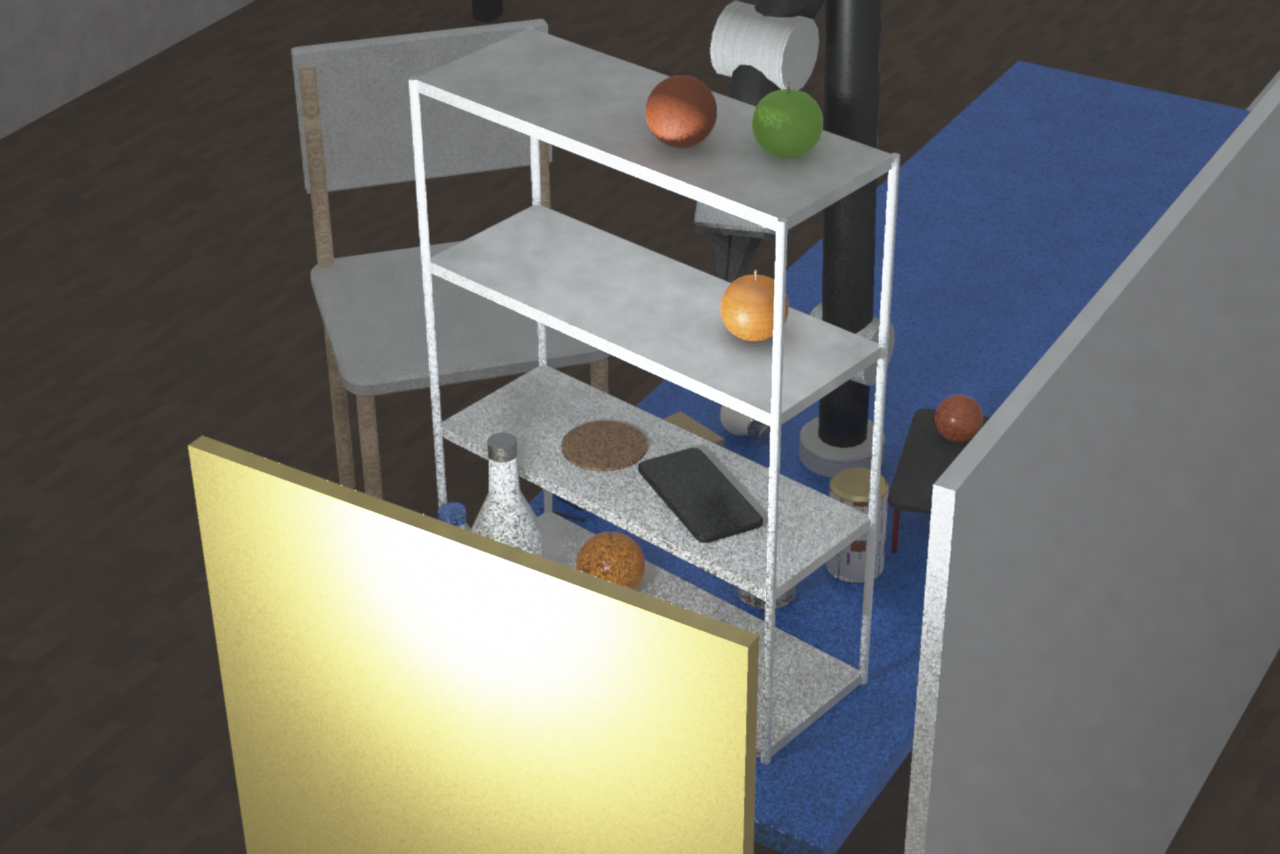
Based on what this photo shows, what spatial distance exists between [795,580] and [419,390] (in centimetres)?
217.5

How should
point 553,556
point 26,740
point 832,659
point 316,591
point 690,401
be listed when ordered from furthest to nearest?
point 26,740 > point 690,401 > point 553,556 > point 832,659 > point 316,591

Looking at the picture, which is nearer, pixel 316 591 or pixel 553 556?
pixel 316 591

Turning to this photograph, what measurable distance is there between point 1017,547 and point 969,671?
126mm

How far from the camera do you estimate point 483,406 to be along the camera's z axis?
243.8 centimetres

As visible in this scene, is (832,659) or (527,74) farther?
(832,659)

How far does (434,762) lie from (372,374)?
140.9 cm

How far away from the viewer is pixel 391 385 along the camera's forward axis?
11.252 feet

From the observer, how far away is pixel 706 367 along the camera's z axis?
2.112 meters

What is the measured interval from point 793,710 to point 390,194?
9.399 ft

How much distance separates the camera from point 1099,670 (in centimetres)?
249.9

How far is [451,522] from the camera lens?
2370 millimetres

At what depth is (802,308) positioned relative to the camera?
3050 mm

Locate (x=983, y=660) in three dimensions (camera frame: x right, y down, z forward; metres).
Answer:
(0.324, 0.220, 2.069)

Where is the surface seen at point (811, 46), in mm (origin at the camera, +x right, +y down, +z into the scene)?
(182, -404, 2333)

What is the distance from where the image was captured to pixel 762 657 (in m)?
2.390

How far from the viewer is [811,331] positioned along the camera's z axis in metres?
2.167
